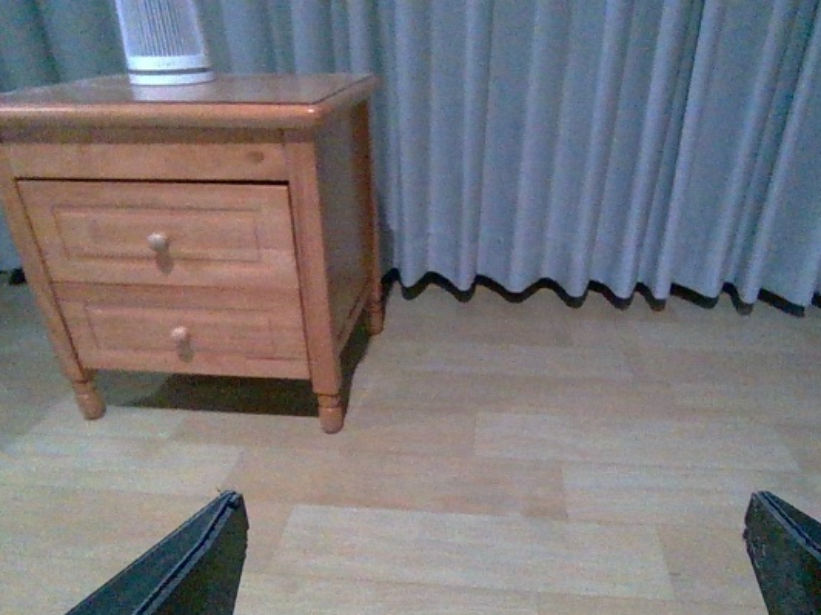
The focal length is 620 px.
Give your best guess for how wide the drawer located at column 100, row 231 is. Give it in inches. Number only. 5.3
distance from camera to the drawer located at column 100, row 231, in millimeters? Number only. 819
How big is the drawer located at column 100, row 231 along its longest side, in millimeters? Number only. 355
